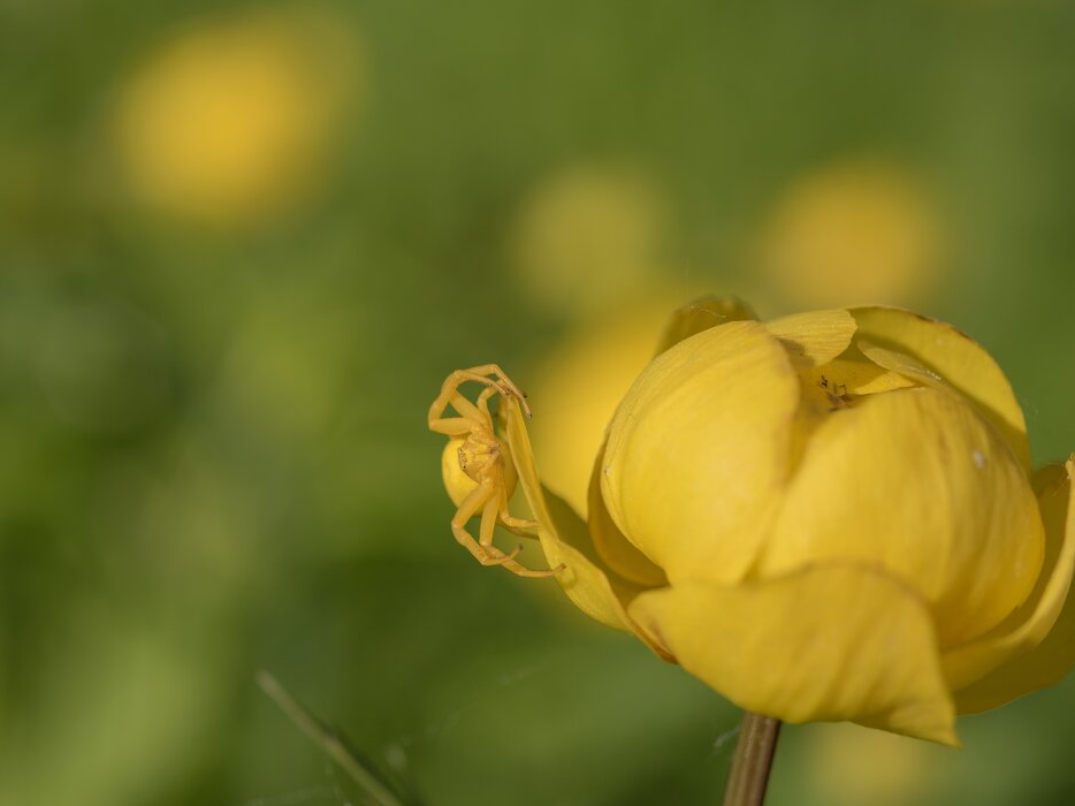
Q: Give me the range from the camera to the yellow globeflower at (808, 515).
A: ~12.9 cm
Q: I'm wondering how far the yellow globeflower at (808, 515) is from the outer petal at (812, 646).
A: ~0.8 cm
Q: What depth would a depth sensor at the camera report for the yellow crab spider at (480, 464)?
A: ~14.4 cm
